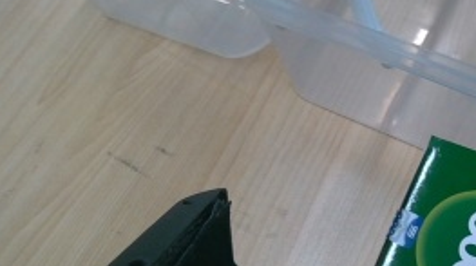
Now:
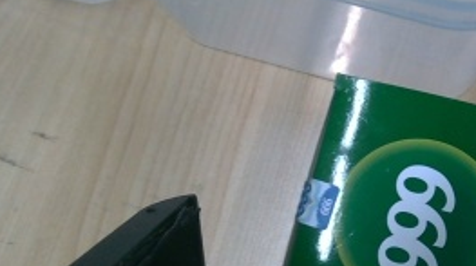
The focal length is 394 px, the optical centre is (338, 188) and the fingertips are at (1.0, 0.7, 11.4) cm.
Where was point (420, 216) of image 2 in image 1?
out of view
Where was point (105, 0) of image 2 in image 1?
[237, 57]
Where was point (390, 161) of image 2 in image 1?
[465, 205]
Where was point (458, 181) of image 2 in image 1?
out of view
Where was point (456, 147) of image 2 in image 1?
out of view
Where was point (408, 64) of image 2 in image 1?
[471, 139]
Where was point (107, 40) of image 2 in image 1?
[229, 86]
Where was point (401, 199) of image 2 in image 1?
[471, 234]
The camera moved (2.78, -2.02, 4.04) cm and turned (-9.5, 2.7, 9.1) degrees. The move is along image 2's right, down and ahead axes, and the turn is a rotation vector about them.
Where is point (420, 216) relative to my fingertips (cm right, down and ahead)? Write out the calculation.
Same point in image 1: out of view, so can't triangulate
Depth by eye: about 12.6 cm
Right of the camera = (x - centre x) * depth / focal length = (420 - 338) * 12.6 / 394 = 2.6 cm
Down from the camera = (y - centre y) * depth / focal length = (216 - 188) * 12.6 / 394 = 0.9 cm
From the fingertips = (right, down, depth) - fingertips = (2.6, 0.9, 12.6) - (1.0, 0.7, 11.4) = (1.6, 0.2, 1.2) cm
Would closing now pinch that exact spot? maybe
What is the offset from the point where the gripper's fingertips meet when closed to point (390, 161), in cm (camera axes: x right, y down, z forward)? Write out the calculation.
Same point in image 1: (465, 205)
Lens distortion: small
With the camera's turn undone = (465, 205) rotated by (9.5, -2.7, -9.1) degrees = (442, 121)
Shift in x = 442 - 390 = 52 px
Pixels from centre = 442 - 338 = 104 px
Depth = (focal length * move right - pixels from centre * move ahead) / shift = (394 * 2.78 - 104 * 4.04) / 52 = (1095.32 - 420.16) / 52 = 675.16 / 52 = 13.0 cm
Right of the camera = (x - centre x) * depth / focal length = (390 - 338) * 13.0 / 394 = 1.7 cm
Down from the camera = (y - centre y) * depth / focal length = (161 - 188) * 13.0 / 394 = -0.9 cm
From the fingertips = (right, down, depth) - fingertips = (1.7, -0.9, 13.0) - (1.0, 0.7, 11.4) = (0.7, -1.6, 1.6) cm
Would closing now pinch that exact spot? no
